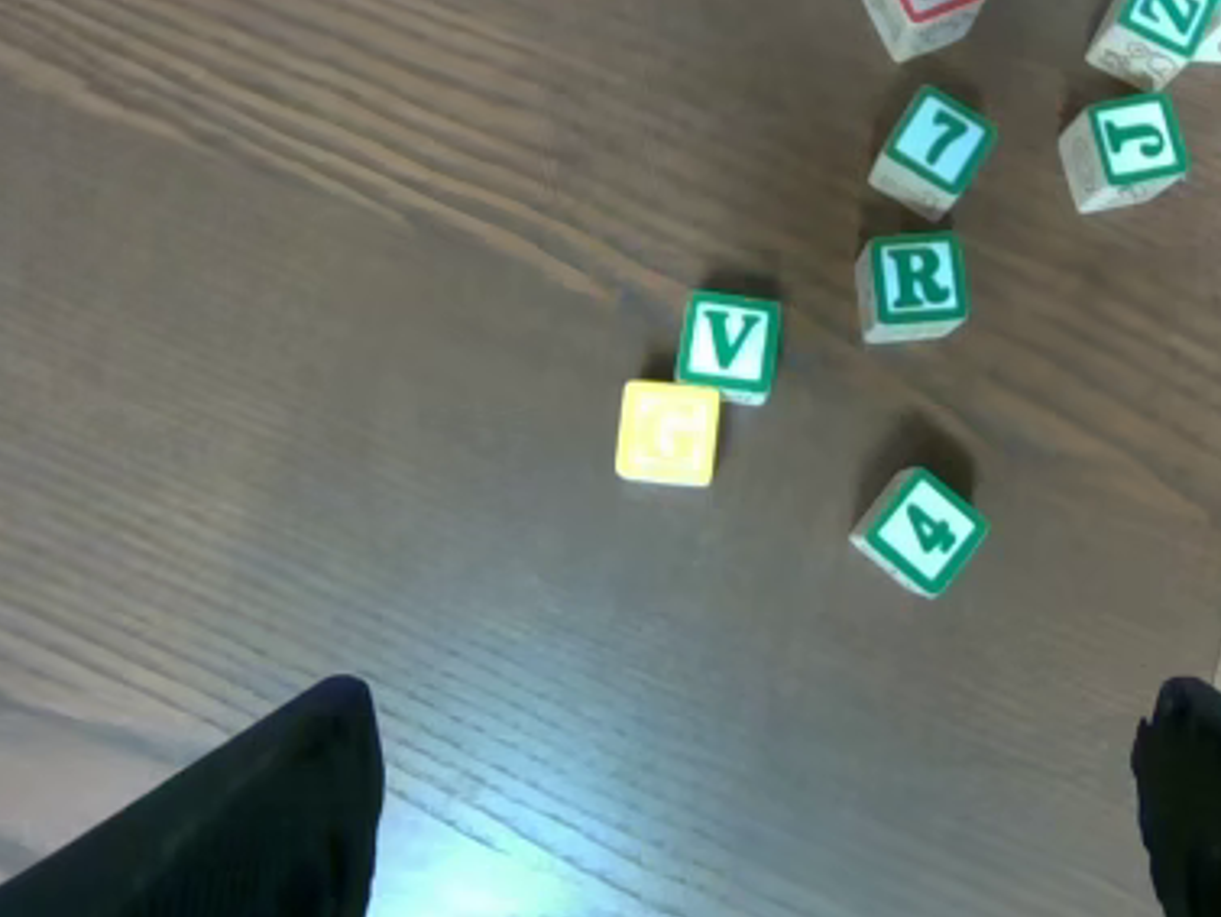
Is the 4 cm opening of the gripper too small for the green-framed cube at (727, 361)?
a: Yes
b: No
-> b: No
is a 6 cm opening between the fingers too small for the yellow-faced cube at (668, 409)?
a: Yes
b: No
-> b: No
the move from the yellow-faced cube at (668, 409) to the green-framed cube at (727, 361) in camera left/right, up/down, forward/back?
-> 1.8 cm right; 1.5 cm up; 0.3 cm forward
